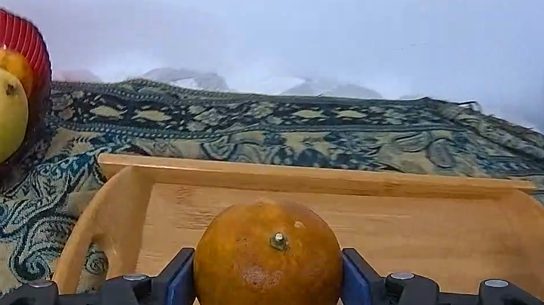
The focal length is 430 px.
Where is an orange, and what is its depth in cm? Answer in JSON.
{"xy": [267, 263], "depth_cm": 12.2}
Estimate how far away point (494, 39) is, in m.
0.539
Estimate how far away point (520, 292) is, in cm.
8.5
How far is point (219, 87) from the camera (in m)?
0.518
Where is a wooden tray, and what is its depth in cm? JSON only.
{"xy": [460, 232], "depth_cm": 30.9}
